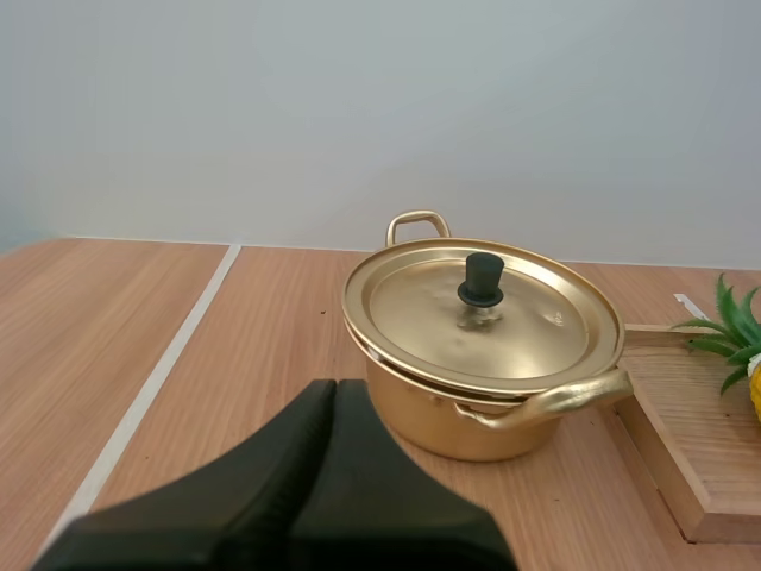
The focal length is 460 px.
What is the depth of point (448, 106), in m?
0.423
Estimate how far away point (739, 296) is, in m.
0.457
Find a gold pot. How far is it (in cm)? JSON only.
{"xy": [480, 399], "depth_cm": 22.1}
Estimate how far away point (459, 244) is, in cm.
35.6
